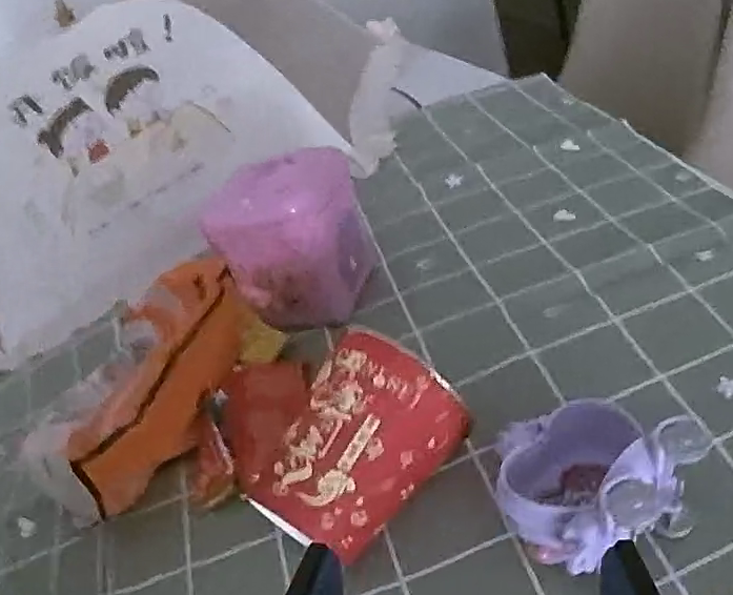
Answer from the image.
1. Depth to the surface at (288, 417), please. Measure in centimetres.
The surface at (288, 417) lies at roughly 32.7 cm from the camera.
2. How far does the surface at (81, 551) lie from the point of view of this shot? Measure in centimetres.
From the viewpoint of this photo, the surface at (81, 551) is 32.0 cm away.
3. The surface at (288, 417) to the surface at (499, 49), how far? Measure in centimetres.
As the crow flies, the surface at (288, 417) to the surface at (499, 49) is 215.0 cm.
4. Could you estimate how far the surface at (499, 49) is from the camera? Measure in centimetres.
From where the picture was taken, the surface at (499, 49) is about 218.8 cm away.
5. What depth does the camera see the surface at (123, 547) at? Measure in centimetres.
Relative to the camera, the surface at (123, 547) sits at a depth of 31.3 cm.
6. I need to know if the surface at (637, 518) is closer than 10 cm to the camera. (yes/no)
No.
